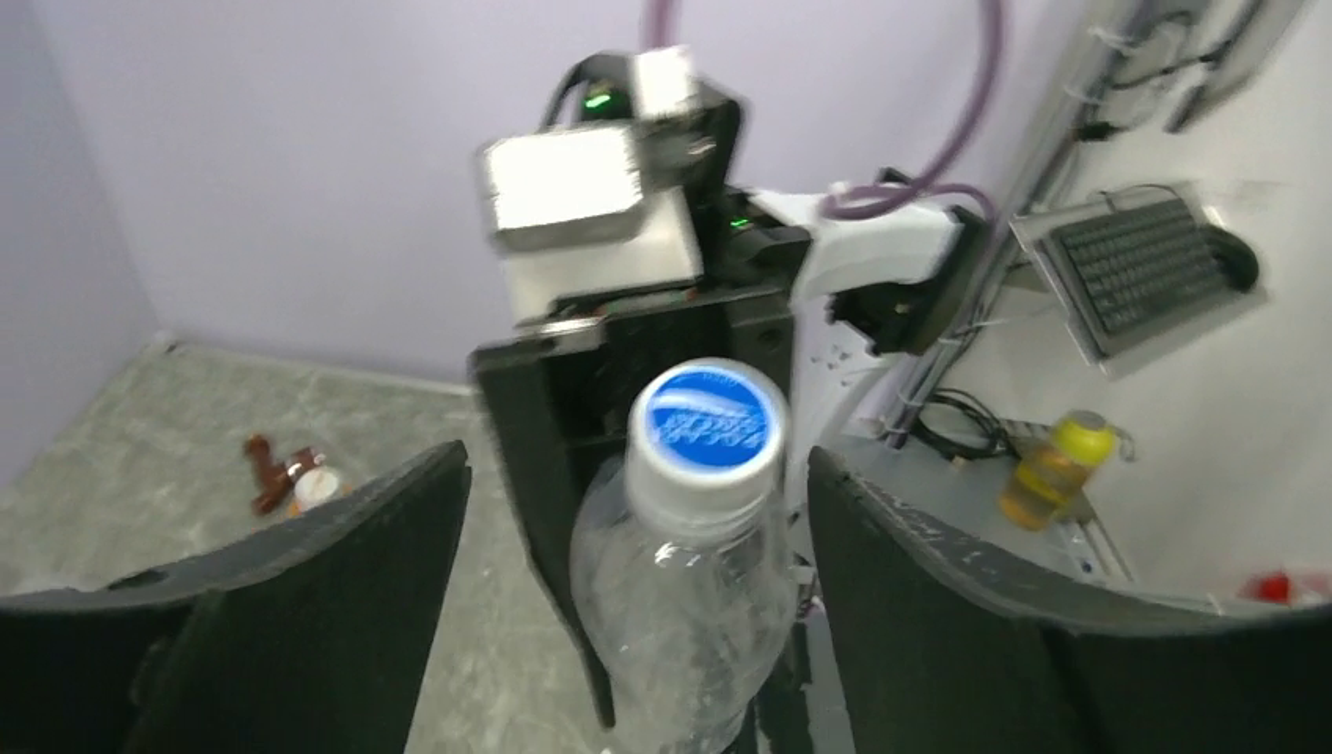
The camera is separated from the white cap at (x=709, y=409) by 5 inches.
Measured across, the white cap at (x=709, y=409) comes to 1 inch.
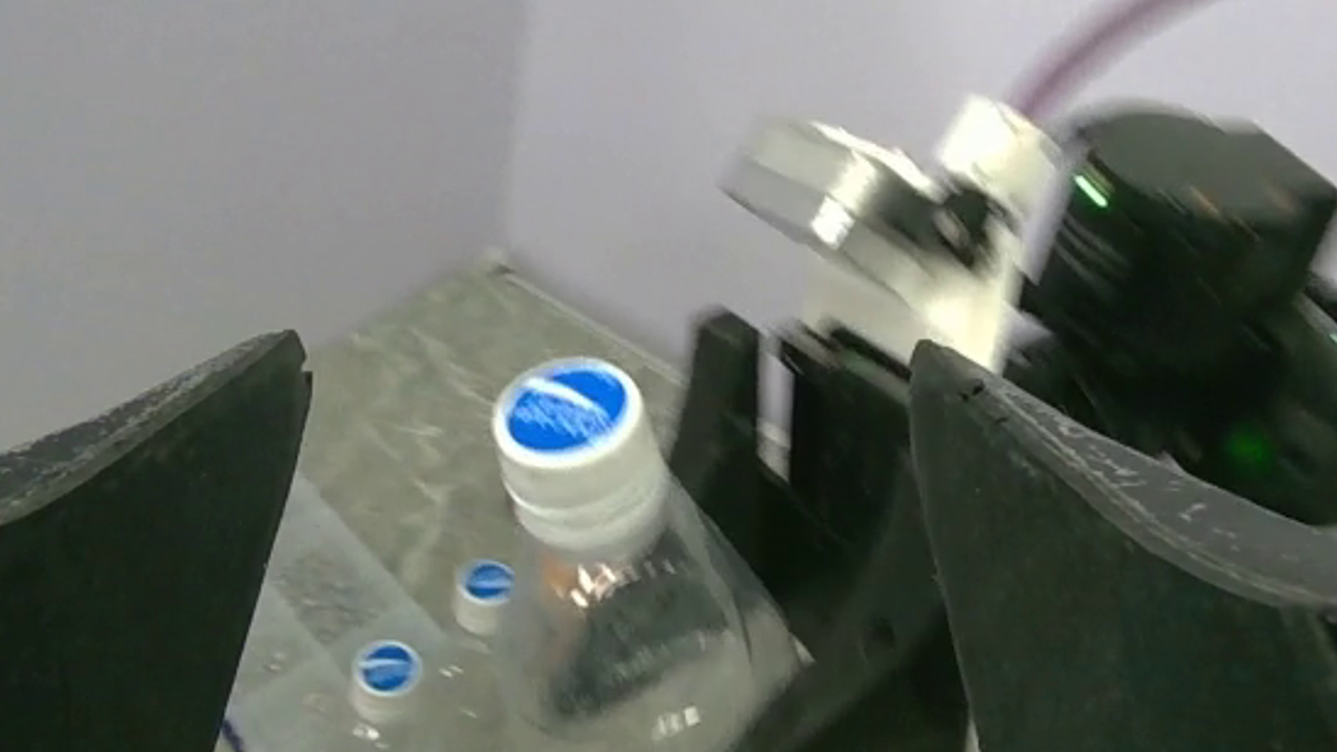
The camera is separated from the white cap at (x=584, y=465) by 8 inches.
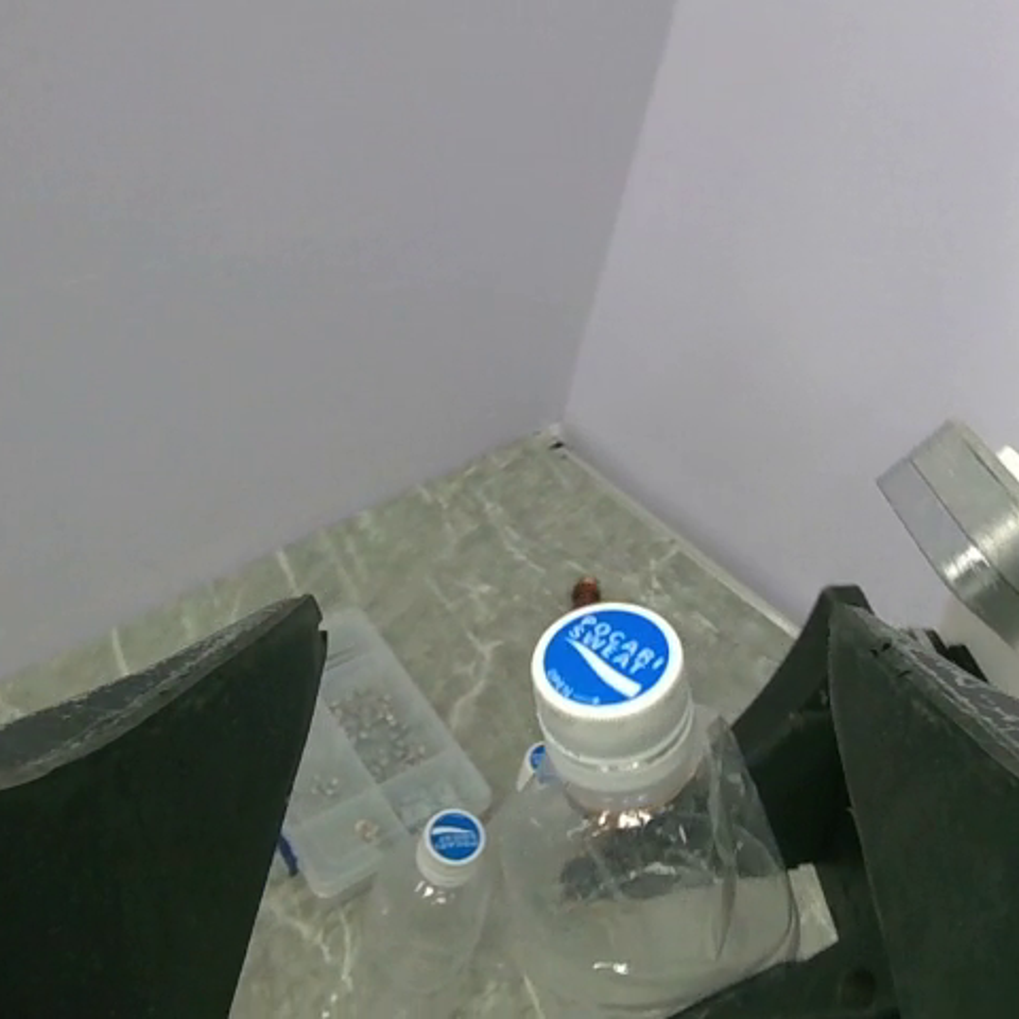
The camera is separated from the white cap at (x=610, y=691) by 7 inches.
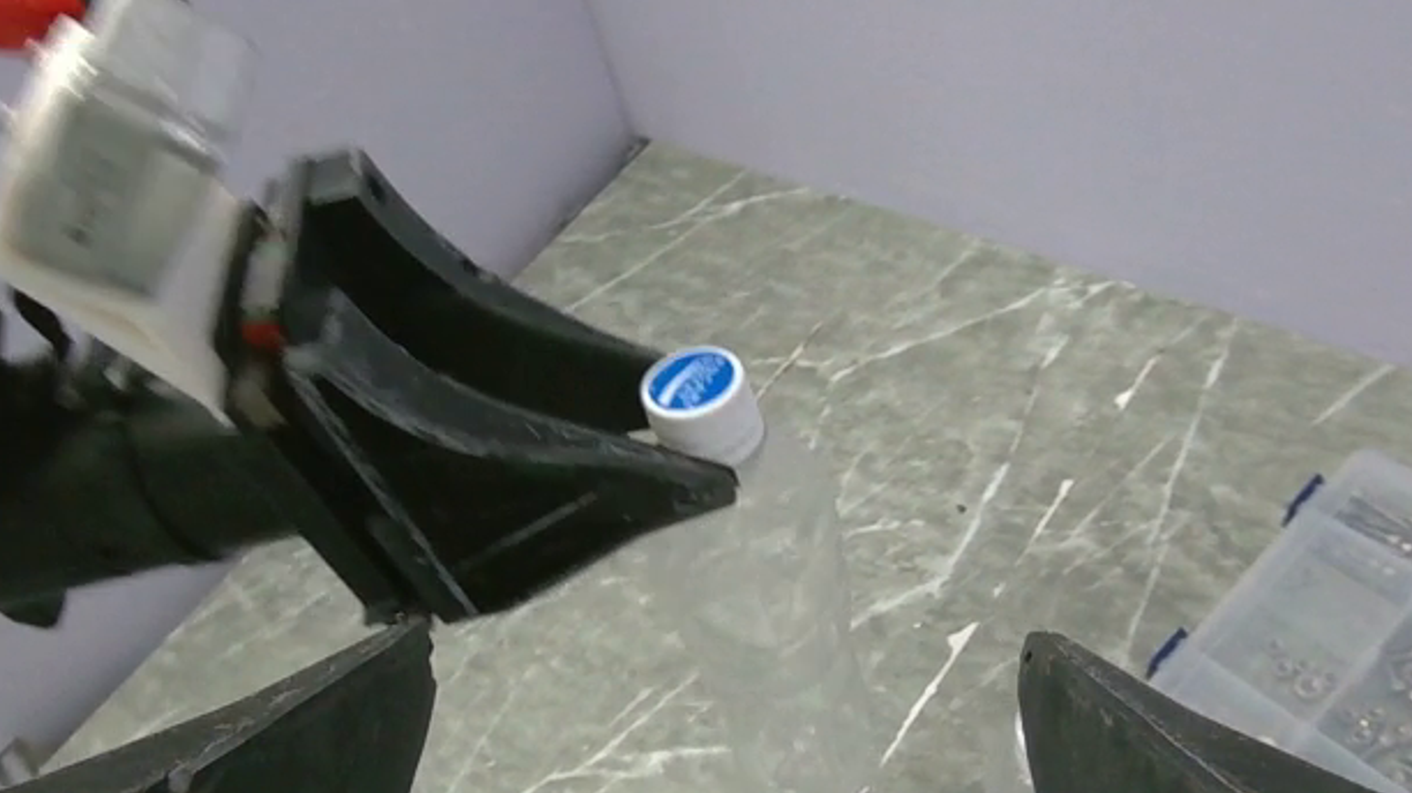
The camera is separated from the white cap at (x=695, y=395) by 11 inches.
